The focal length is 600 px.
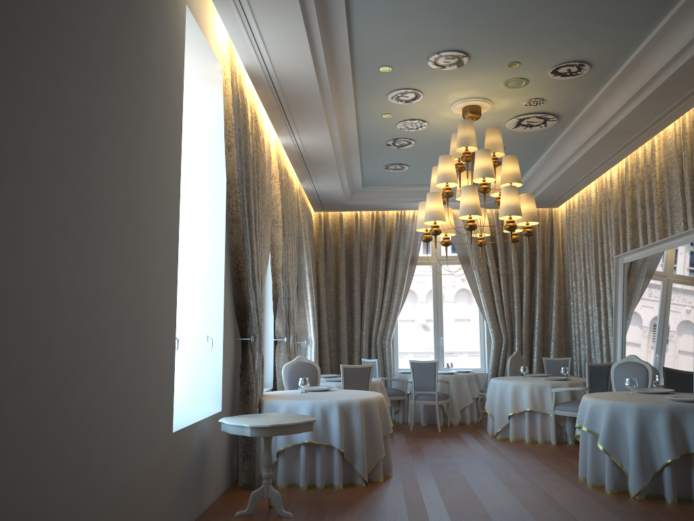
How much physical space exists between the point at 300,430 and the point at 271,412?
1.23 metres

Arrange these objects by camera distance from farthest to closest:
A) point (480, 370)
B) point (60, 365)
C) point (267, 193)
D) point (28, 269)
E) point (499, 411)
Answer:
point (480, 370), point (499, 411), point (267, 193), point (60, 365), point (28, 269)

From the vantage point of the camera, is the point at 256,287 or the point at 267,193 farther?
the point at 267,193

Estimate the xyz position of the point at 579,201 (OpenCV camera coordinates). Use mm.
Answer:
(4311, -1089, 11163)

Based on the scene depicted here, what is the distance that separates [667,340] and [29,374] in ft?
23.0

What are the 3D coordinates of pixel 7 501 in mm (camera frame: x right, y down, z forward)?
(-1346, 954, 2380)

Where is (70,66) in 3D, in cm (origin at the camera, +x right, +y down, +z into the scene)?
(-134, -95, 293)

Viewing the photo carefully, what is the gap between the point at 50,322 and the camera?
2714mm

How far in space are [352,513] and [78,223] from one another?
332 centimetres

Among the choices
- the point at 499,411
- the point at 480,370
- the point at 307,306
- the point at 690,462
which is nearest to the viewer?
the point at 690,462

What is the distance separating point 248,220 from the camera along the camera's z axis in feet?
20.4

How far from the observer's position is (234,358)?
6218 mm

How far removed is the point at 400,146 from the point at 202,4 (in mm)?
4341

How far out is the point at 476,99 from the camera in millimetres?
7266

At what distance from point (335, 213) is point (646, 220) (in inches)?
240

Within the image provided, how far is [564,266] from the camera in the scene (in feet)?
40.0

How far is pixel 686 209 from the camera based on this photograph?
23.8 ft

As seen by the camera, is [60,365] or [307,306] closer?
[60,365]

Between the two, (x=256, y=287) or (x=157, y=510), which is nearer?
(x=157, y=510)

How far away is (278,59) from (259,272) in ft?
7.20

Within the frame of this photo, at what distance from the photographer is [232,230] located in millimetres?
5991

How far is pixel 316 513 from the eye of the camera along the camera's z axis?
4.98 meters

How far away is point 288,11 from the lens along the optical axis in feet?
16.0
